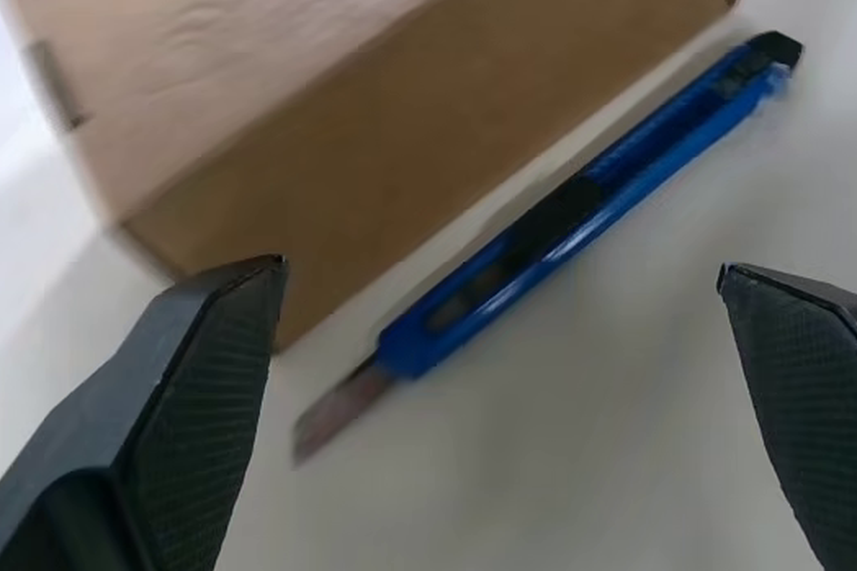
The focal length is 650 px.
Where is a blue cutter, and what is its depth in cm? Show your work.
Pixel: (596, 198)
Edge pixels: (294, 441), (792, 39)
Size in the image = √((792 − 294)² + (441 − 39)²) = 640 px
Physical size ≈ 14.4 cm
Distance from the camera = focal length × physical size / size in the image = 650 × 14.4 / 640 = 14.6 cm
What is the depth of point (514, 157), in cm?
15.2
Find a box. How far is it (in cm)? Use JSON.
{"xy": [311, 89], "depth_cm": 9.9}
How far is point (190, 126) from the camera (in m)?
0.10
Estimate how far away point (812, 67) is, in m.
0.15
